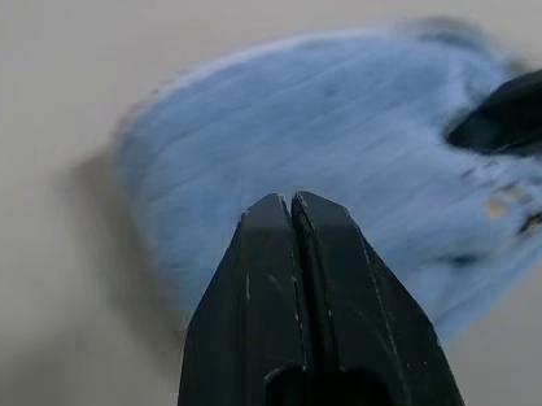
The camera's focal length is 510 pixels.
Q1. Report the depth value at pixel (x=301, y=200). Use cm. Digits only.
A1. 8.7

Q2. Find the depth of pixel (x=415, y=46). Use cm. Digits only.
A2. 19.4

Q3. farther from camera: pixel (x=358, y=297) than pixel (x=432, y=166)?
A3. no

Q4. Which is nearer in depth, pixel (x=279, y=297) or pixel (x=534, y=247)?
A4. pixel (x=279, y=297)

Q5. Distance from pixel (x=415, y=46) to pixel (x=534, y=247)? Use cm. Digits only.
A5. 8.4

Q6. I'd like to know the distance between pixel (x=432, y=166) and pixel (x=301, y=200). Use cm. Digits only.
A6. 9.0

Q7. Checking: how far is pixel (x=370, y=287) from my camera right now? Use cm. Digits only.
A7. 7.0

